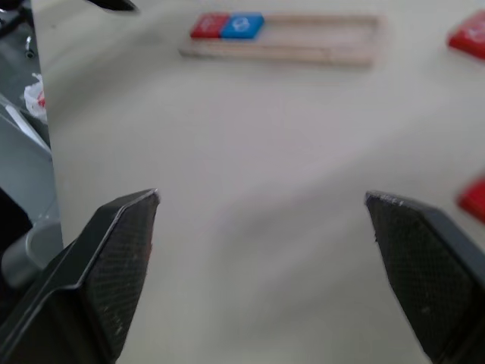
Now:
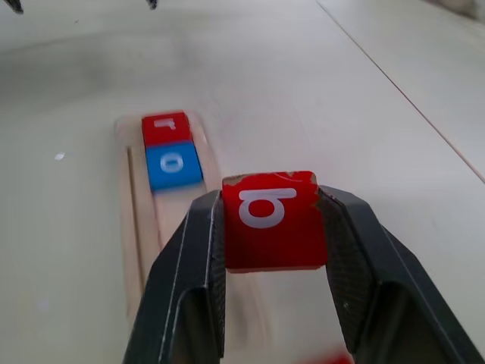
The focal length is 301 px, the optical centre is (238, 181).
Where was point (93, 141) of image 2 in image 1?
[193, 108]
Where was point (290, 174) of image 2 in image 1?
moved
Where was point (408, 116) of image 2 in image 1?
out of view
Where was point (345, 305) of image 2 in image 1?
on the gripper
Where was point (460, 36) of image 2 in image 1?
out of view
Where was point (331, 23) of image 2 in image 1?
out of view
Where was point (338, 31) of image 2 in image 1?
out of view
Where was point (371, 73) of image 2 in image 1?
out of view
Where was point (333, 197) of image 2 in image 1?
on the gripper
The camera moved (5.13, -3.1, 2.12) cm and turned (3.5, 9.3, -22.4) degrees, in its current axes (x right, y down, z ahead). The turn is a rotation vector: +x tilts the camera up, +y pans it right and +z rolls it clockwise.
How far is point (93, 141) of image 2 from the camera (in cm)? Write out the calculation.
In image 1: (193, 108)
Lens distortion: small
With the camera's turn undone = (193, 108) rotated by (-3.5, -9.3, 22.4) degrees = (172, 104)
Shift in x = 172 - 93 = 79 px
Pixels from centre = 172 - 238 = -66 px
Depth = (focal length × move right - pixels from centre × move ahead) / shift = (301 × 5.13 - (-66) × 2.12) / 79 = (1544.13 - (-139.92)) / 79 = 1684.05 / 79 = 21.3 cm
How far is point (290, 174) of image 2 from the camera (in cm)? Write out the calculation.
In image 1: it moved, so can't triangulate
Depth ≈ 9.9 cm
